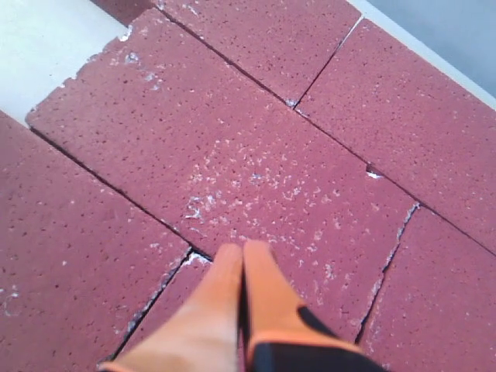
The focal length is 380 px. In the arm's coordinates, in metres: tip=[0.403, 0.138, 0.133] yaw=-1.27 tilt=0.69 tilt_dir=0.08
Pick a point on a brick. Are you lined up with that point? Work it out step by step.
Brick: pixel (395, 110)
Spot straight below the gripper: (208, 279)
Offset right in the image ≈ 0.139 m
Offset up in the image ≈ 0.128 m
Image right, in the arm's axes = (cos(yaw), sin(yaw)) = (cos(-1.27), sin(-1.27)) = (0.296, -0.955)
Image up, in the arm's axes = (-sin(yaw), cos(yaw)) = (0.955, 0.296)
Move = offset right × image right + offset up × image up = 0.139 × (0.296, -0.955) + 0.128 × (0.955, 0.296) = (0.163, -0.095) m
Goal = tip + move = (0.403, 0.138) + (0.163, -0.095) = (0.566, 0.043) m
Length of the move = √(0.163² + (-0.095)²) = 0.189 m
Lined up (within 0.02 m)? 0.189 ≥ 0.02, so no
